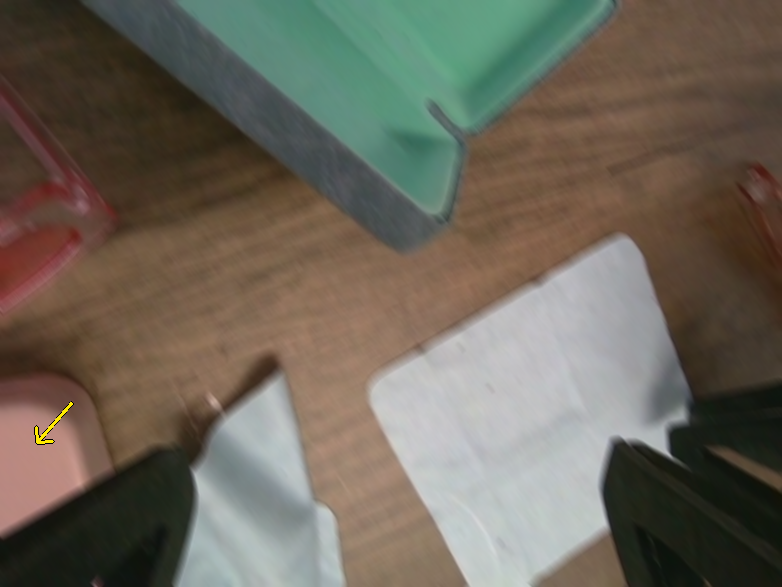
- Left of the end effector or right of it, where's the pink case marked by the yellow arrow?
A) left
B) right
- A) left
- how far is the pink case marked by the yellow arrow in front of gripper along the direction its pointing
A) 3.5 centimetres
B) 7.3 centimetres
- A) 3.5 centimetres
